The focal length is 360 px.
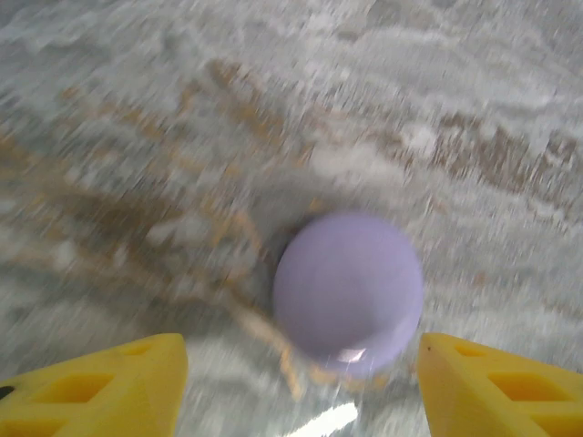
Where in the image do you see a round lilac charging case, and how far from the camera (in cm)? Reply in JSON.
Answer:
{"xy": [349, 291], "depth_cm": 10.2}

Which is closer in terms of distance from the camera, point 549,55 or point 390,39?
point 390,39

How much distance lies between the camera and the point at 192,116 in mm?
102

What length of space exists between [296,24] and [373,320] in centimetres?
9.7

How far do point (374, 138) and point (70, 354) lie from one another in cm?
11.3

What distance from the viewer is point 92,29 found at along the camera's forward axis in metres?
0.092

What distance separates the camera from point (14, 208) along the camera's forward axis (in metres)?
0.085

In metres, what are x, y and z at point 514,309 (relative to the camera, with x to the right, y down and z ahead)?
(0.099, 0.041, 0.160)

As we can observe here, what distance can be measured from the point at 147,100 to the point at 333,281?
2.82 inches

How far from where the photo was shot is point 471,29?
0.487 ft

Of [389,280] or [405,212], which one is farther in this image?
[405,212]

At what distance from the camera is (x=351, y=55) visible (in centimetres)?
12.4

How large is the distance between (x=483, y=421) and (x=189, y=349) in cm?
7.5

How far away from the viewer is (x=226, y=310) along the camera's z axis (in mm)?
106

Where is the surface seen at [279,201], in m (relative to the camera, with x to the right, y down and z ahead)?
(-0.005, -0.005, 0.113)

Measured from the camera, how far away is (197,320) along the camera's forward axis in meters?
0.103

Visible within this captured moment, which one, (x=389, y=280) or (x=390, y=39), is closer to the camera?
(x=389, y=280)

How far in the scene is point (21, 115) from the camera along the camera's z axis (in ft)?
0.281
